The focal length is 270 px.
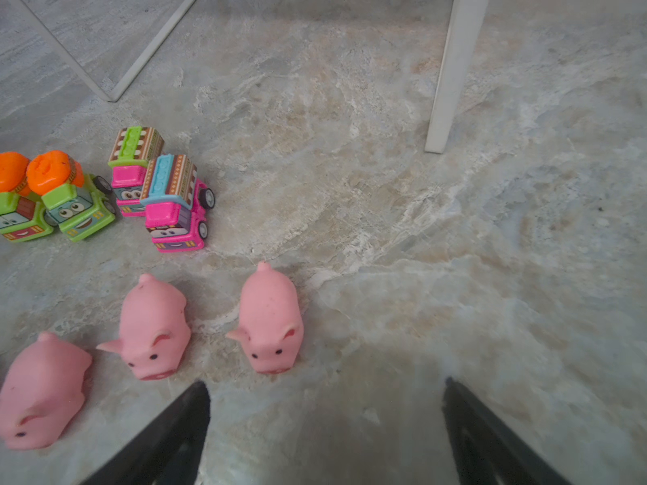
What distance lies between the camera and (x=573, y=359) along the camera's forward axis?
127 millimetres

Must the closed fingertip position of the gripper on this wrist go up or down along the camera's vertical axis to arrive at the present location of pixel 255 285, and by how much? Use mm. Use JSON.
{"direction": "up", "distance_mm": 30}

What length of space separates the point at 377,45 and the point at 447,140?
0.377 ft

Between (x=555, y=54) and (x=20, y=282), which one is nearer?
(x=20, y=282)

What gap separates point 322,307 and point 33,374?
0.479 feet

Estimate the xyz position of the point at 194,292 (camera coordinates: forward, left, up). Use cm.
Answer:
(16.6, 7.8, -2.8)

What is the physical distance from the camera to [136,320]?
5.42 inches

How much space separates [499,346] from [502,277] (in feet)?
0.112

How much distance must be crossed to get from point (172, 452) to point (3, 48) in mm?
499

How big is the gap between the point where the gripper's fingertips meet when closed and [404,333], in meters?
0.064

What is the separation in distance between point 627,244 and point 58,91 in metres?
0.465

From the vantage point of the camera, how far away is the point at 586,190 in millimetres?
160

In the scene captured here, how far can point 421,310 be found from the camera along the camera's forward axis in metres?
0.145

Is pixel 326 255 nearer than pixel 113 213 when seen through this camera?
Yes

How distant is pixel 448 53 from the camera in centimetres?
12.8

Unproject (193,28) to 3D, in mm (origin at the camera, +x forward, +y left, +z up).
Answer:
(285, 135, 209)

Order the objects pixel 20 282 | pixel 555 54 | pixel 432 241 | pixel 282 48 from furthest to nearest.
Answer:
1. pixel 282 48
2. pixel 555 54
3. pixel 20 282
4. pixel 432 241

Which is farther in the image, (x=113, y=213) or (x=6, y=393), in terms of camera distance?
(x=113, y=213)

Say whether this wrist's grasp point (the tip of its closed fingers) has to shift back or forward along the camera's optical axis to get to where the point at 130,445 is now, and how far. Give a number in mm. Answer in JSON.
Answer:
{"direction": "back", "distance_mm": 26}

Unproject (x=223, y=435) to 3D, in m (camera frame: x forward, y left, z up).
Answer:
(0.134, 0.049, -0.089)

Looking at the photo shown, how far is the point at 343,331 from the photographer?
0.146 m

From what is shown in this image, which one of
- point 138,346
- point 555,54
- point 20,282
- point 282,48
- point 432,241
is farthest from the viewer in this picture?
point 282,48

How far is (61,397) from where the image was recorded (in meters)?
0.138

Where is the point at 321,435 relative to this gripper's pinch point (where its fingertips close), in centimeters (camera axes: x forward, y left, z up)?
(3.4, 0.1, -3.5)

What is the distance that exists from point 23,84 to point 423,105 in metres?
0.399

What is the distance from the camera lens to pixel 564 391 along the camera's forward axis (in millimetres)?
123

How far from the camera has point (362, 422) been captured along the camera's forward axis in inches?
5.06
